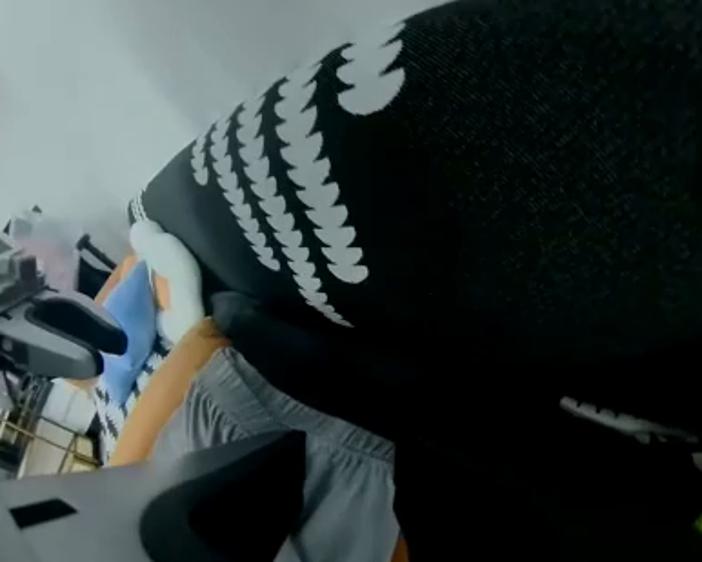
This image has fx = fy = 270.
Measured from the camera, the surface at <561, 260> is 126 mm away.
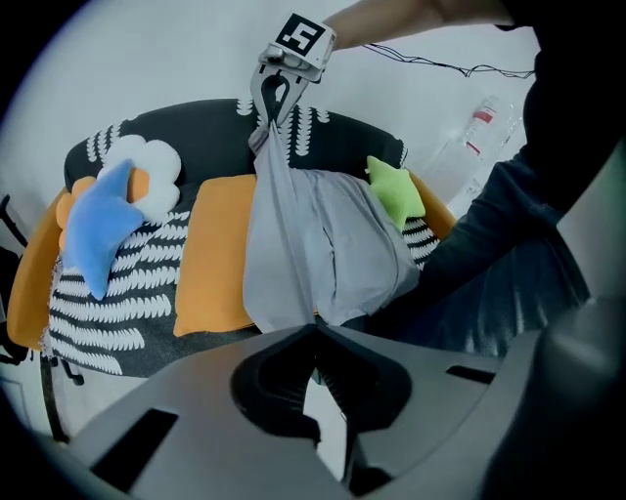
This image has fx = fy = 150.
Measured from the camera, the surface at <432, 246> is 519 mm away.
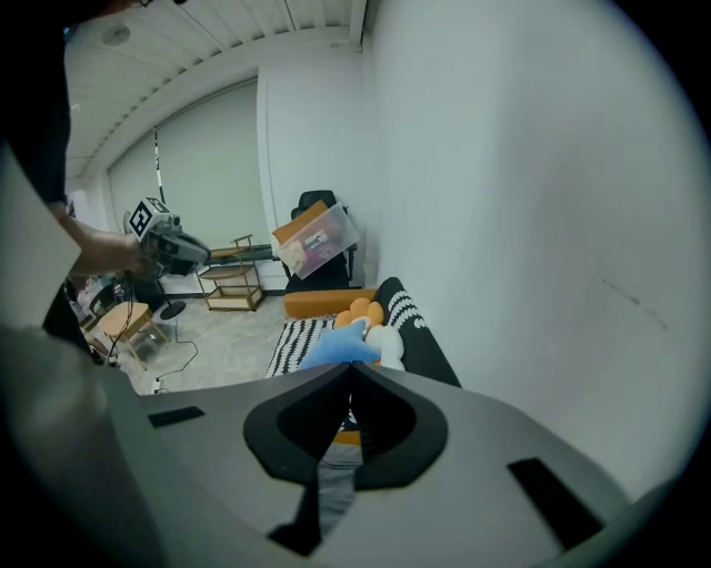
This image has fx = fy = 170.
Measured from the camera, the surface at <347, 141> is 1191 mm away.
